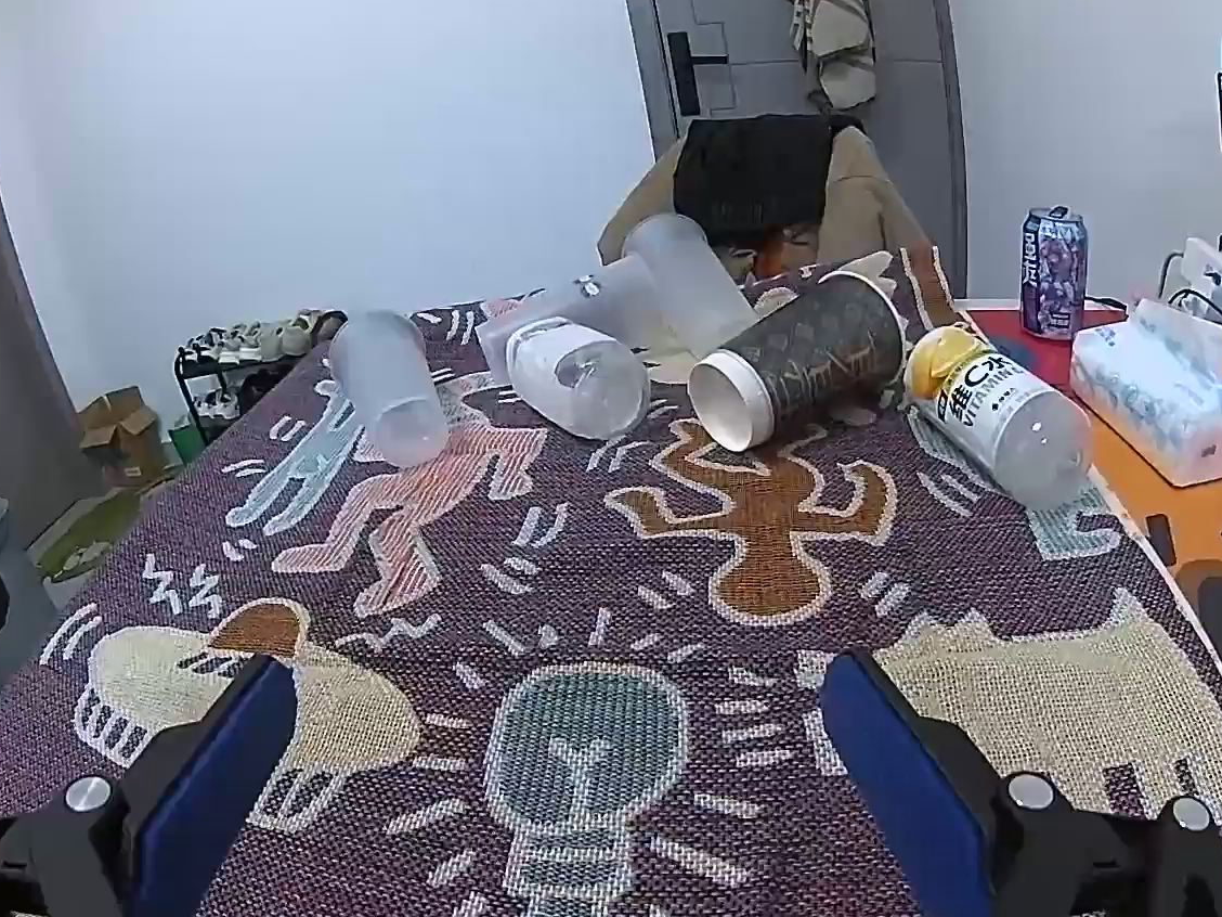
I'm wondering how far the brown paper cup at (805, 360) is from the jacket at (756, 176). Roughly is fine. 75 centimeters
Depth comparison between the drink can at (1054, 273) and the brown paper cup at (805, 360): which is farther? The drink can
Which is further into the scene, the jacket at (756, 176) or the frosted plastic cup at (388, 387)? The jacket
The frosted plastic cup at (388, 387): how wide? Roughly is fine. 7 centimeters
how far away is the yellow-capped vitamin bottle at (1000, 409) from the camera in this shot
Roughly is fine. 30 centimeters
